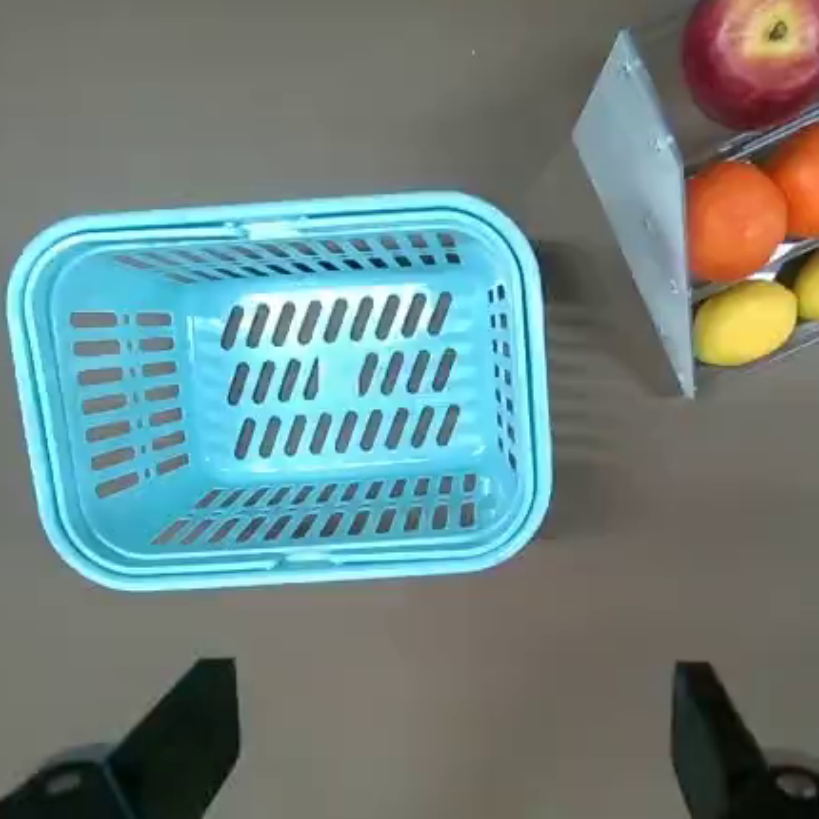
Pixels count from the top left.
Question: Could you tell me the width of the blue basket, in cm? Tell me briefly.
Answer: Something like 32.1 centimetres.

Question: need distance the apple located at (764, 40) to the blue basket located at (277, 393)
[cm] Tell me briefly.
Answer: Close to 44.6 centimetres.

Question: checking depth order, the blue basket or the apple located at (764, 40) nearer the camera? Tell me briefly.
Answer: Closer: the apple

